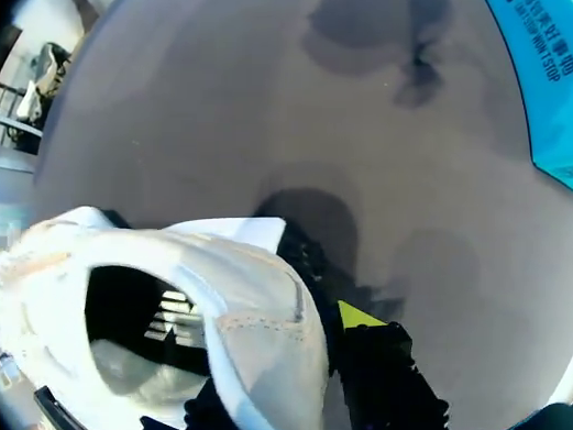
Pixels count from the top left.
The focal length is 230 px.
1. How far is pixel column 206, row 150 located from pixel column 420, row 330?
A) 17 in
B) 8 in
B)
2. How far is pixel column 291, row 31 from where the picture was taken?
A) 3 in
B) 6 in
B)
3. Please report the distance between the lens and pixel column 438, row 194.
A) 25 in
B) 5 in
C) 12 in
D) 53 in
B)
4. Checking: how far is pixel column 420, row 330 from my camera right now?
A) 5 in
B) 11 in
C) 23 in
A)
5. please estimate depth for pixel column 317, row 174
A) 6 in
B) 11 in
A)
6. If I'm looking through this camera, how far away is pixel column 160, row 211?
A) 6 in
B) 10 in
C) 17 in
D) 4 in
A)
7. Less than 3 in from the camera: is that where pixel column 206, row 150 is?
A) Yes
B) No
B)
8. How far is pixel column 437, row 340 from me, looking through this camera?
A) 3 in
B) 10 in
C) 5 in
C)
